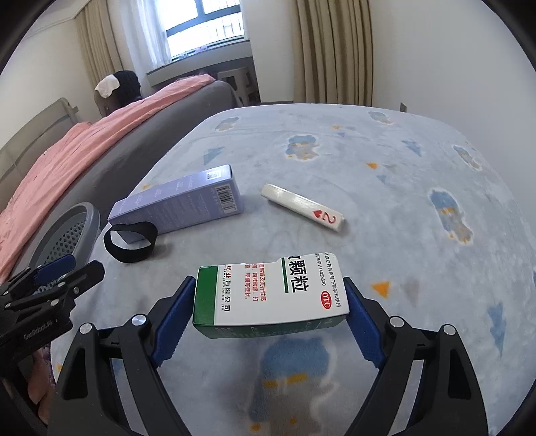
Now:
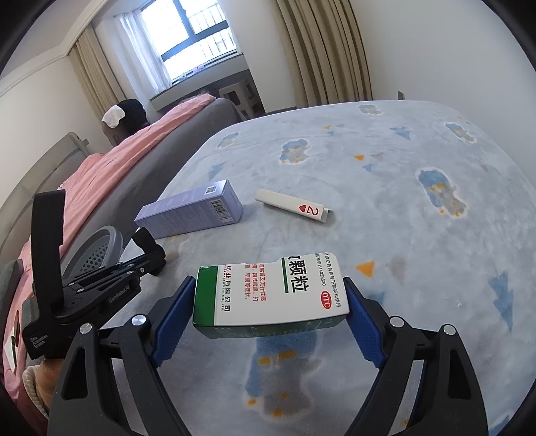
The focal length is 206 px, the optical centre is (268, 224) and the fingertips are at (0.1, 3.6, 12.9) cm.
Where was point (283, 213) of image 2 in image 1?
[291, 215]
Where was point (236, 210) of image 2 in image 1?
[239, 202]
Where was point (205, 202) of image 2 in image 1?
[208, 188]
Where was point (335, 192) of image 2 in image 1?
[348, 199]
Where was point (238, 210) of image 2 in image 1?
[240, 203]
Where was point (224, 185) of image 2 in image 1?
[229, 170]
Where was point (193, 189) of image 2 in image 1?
[189, 175]
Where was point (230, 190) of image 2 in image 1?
[234, 178]
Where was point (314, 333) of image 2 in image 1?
[325, 352]
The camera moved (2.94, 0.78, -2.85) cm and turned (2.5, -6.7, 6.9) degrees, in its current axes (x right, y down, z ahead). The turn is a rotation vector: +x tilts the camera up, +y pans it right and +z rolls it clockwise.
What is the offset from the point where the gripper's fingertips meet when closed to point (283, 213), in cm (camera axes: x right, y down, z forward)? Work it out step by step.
Match in image 1: (291, 215)
Lens distortion: small
Corrected for the turn = (291, 215) rotated by (-2.5, 6.7, -6.9) degrees = (315, 220)
Shift in x = 315 - 283 = 32 px
Pixels from centre = 315 - 268 = 47 px
Depth = (focal length · move right - pixels from centre · move ahead) / shift = (206 · 2.94 - 47 · (-2.85)) / 32 = (605.64 - (-133.95)) / 32 = 739.59 / 32 = 23.1 cm
Right of the camera = (x - centre x) · depth / focal length = (283 - 268) · 23.1 / 206 = 1.7 cm
Down from the camera = (y - centre y) · depth / focal length = (213 - 224) · 23.1 / 206 = -1.2 cm
From the fingertips = (right, down, depth) - fingertips = (1.7, -1.2, 23.1) - (0.1, 3.6, 12.9) = (1.6, -4.8, 10.2) cm
Between the fingers? no
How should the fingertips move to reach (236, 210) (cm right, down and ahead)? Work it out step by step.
Match in image 1: (239, 202)
Lens distortion: small
Corrected for the turn = (239, 202) rotated by (-2.5, 6.7, -6.9) degrees = (261, 213)
Shift in x = 261 - 236 = 25 px
Pixels from centre = 261 - 268 = -7 px
Depth = (focal length · move right - pixels from centre · move ahead) / shift = (206 · 2.94 - (-7) · (-2.85)) / 25 = (605.64 - 19.95) / 25 = 585.69 / 25 = 23.4 cm
Right of the camera = (x - centre x) · depth / focal length = (236 - 268) · 23.4 / 206 = -3.6 cm
Down from the camera = (y - centre y) · depth / focal length = (210 - 224) · 23.4 / 206 = -1.6 cm
From the fingertips = (right, down, depth) - fingertips = (-3.6, -1.6, 23.4) - (0.1, 3.6, 12.9) = (-3.7, -5.2, 10.5) cm
Between the fingers? no
